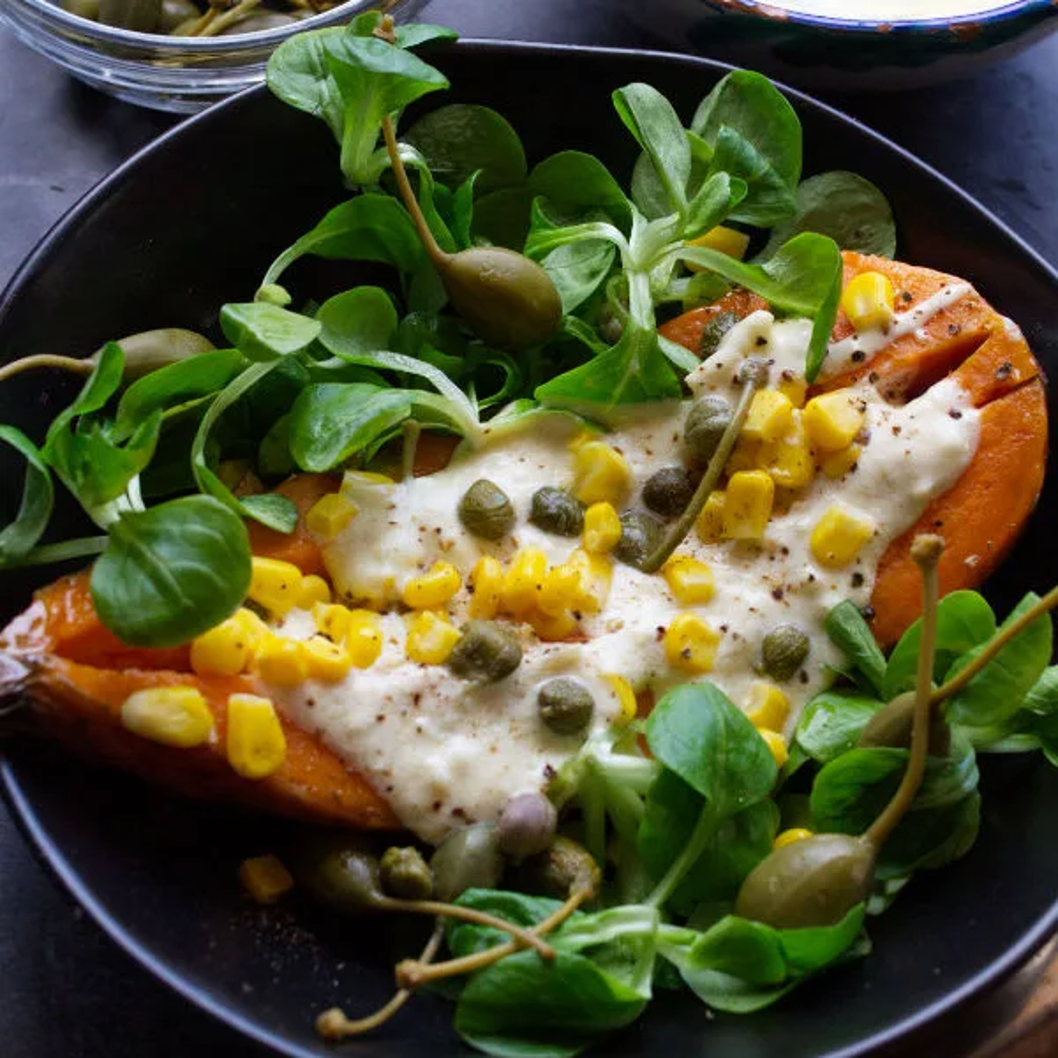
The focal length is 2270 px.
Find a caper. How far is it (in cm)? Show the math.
Position in the image: (808, 882)
Edges: (736, 910), (875, 857)
Size in pixels = √((875 − 736)² + (910 − 857)²) = 149 px
Physical size ≈ 1.9 cm
Distance = focal length × physical size / size in pixels = 2270 × 1.9 / 149 = 28.9 cm
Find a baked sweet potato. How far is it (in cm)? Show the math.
Position in the image: (1000, 439)
Edges: (866, 256), (997, 563)
Size in pixels = √((997 − 866)² + (563 − 256)²) = 334 px
Physical size ≈ 4.9 cm
Distance = focal length × physical size / size in pixels = 2270 × 4.9 / 334 = 33.3 cm
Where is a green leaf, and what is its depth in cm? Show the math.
Position in the image: (171, 572)
Edges: (101, 619), (242, 522)
Size in pixels = √((242 − 101)² + (619 − 522)²) = 171 px
Physical size ≈ 2.2 cm
Distance = focal length × physical size / size in pixels = 2270 × 2.2 / 171 = 29.2 cm
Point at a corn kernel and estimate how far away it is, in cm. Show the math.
Position in the image: (168, 716)
Edges: (122, 709), (212, 723)
Size in pixels = √((212 − 122)² + (723 − 709)²) = 91 px
Physical size ≈ 1.2 cm
Distance = focal length × physical size / size in pixels = 2270 × 1.2 / 91 = 29.9 cm
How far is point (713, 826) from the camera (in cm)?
30.1
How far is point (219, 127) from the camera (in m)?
0.340
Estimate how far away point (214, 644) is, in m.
0.300
